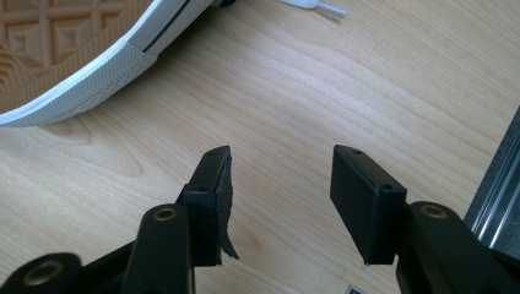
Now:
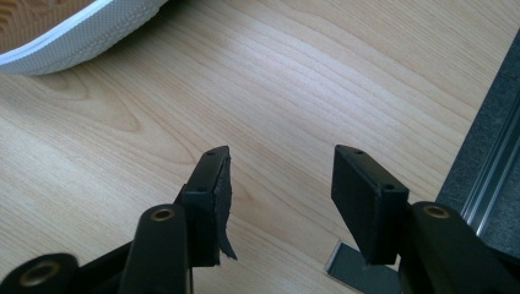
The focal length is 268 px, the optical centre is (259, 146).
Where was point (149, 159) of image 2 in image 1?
[152, 205]
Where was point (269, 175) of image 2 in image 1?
[275, 219]
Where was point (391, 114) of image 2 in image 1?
[405, 150]
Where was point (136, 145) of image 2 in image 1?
[140, 190]
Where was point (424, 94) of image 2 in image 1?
[441, 128]
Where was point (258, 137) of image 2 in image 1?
[263, 179]
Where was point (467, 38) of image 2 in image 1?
[488, 64]
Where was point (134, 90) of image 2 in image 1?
[136, 132]
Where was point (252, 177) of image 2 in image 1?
[257, 221]
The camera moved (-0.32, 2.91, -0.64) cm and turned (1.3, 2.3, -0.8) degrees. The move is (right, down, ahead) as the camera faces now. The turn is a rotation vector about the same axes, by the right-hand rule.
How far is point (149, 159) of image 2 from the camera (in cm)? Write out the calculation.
In image 1: (152, 205)
Lens distortion: small
Corrected for the turn = (152, 205) rotated by (-1.3, -2.3, 0.8) degrees = (138, 211)
Parallax in y = 211 − 159 = 52 px
Pixels from centre = 211 − 146 = 65 px
Depth = (focal length × move down − pixels from centre × move ahead) / parallax = (268 × 2.91 − 65 × (-0.64)) / 52 = (779.88 − (-41.6)) / 52 = 821.48 / 52 = 15.8 cm
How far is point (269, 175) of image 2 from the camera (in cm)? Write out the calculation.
In image 1: (275, 219)
Lens distortion: small
Corrected for the turn = (275, 219) rotated by (-1.3, -2.3, 0.8) degrees = (263, 226)
Parallax in y = 226 − 175 = 51 px
Pixels from centre = 226 − 146 = 80 px
Depth = (focal length × move down − pixels from centre × move ahead) / parallax = (268 × 2.91 − 80 × (-0.64)) / 51 = (779.88 − (-51.2)) / 51 = 831.08 / 51 = 16.3 cm
